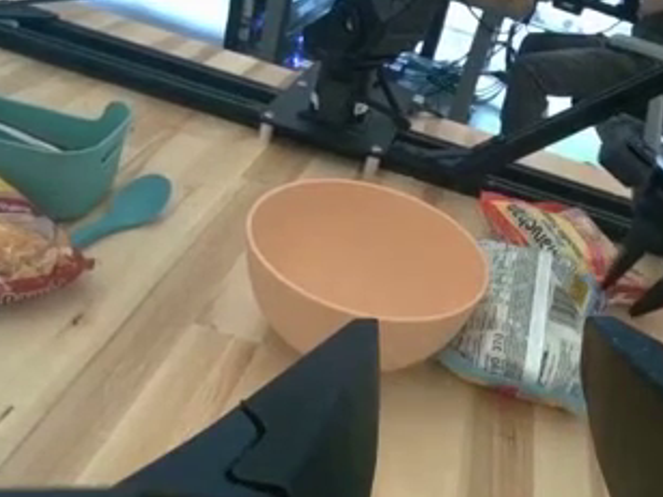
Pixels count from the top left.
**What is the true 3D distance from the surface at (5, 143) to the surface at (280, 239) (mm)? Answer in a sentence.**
The distance separating the surface at (5, 143) and the surface at (280, 239) is roughly 182 millimeters.

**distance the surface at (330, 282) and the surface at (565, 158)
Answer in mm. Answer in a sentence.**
The surface at (330, 282) and the surface at (565, 158) are 413 millimeters apart.

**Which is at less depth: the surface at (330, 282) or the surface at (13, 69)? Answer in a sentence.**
Measured from the camera, the closer of the surface at (330, 282) and the surface at (13, 69) is the surface at (330, 282).

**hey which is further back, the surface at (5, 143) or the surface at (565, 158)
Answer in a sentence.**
Comparing how far the surface at (5, 143) and the surface at (565, 158) are from the camera, the farther is the surface at (565, 158).

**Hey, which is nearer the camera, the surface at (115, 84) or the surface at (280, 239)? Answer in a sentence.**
Of the surface at (115, 84) and the surface at (280, 239), nearest the camera position is the surface at (280, 239).

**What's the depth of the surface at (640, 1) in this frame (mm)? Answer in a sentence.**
The surface at (640, 1) appears at a camera distance of 1660 millimeters.

